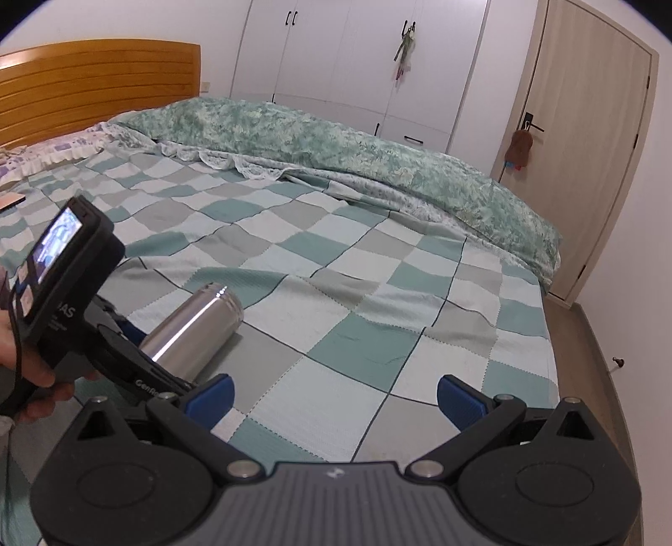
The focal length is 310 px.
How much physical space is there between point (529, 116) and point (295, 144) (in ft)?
4.889

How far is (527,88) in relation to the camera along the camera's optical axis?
125.2 cm

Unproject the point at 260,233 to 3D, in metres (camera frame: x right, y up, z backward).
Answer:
(-0.138, 0.129, -0.552)

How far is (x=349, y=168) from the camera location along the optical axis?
31.62 inches

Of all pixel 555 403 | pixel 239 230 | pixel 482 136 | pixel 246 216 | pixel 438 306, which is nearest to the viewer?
pixel 555 403

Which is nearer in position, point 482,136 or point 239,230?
point 239,230

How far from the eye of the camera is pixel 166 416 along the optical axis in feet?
0.241

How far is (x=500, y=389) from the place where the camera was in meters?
0.332

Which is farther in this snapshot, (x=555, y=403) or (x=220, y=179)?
(x=220, y=179)

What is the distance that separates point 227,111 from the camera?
102.1 cm

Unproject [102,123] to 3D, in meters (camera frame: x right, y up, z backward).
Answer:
(-1.002, 0.776, -0.890)

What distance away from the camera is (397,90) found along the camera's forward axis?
1.594 m

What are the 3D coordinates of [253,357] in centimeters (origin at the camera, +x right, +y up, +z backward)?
(-8.7, -5.7, -32.4)

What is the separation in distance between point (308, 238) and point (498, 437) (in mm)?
545

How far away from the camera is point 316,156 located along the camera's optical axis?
2.731 ft

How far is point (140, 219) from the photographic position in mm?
511

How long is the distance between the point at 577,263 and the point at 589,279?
0.159 metres

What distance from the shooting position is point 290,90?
1837mm

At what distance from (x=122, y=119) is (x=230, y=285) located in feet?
4.112

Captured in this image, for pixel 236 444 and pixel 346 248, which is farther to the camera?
pixel 346 248

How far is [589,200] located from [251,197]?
77.36 inches

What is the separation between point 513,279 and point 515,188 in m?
1.399

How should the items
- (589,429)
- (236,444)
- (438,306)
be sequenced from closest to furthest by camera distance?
(589,429), (236,444), (438,306)
